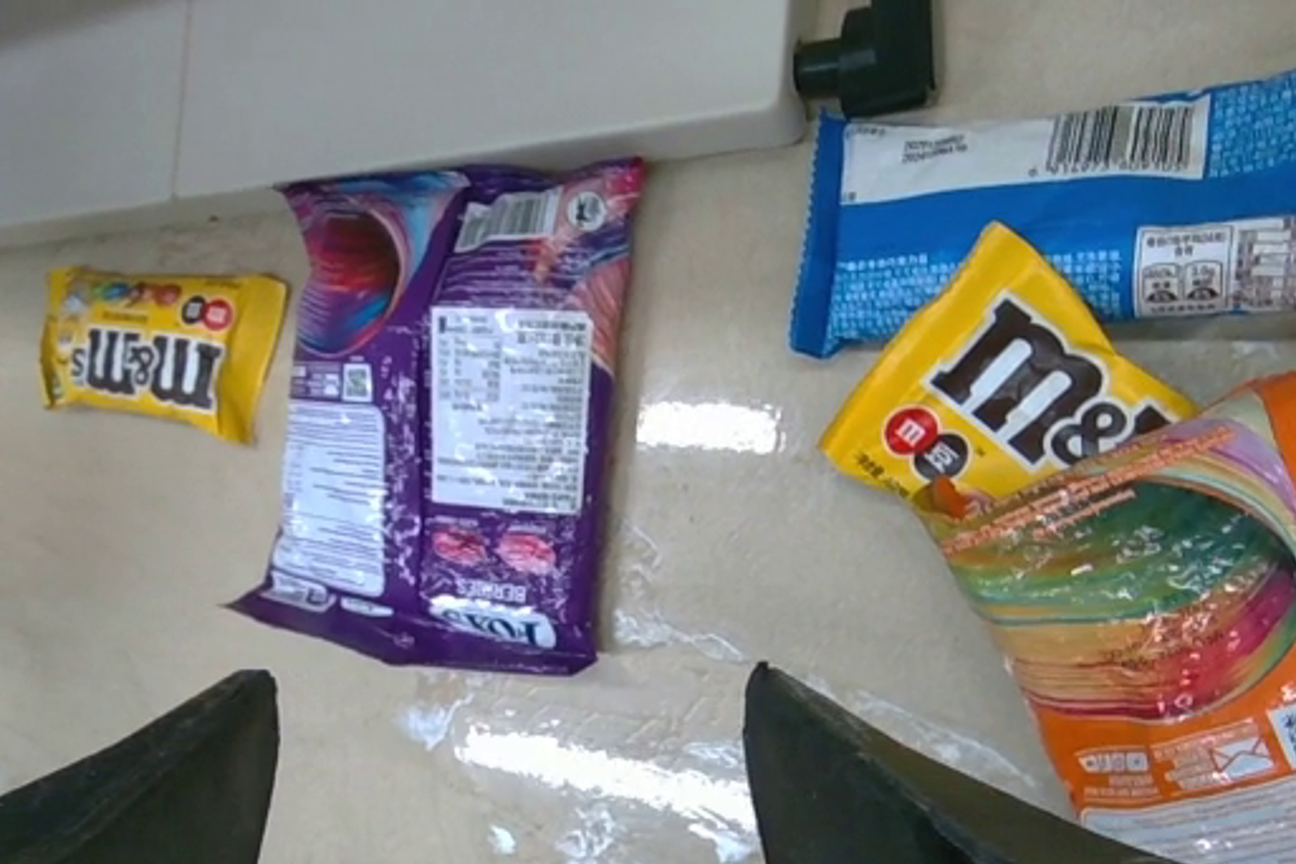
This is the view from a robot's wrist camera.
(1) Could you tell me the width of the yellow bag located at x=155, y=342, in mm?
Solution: around 54 mm
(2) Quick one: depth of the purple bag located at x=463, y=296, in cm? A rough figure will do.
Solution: around 30 cm
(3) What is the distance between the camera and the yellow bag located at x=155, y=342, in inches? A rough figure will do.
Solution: around 15 in
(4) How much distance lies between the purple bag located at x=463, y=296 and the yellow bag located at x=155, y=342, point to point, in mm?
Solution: around 148 mm
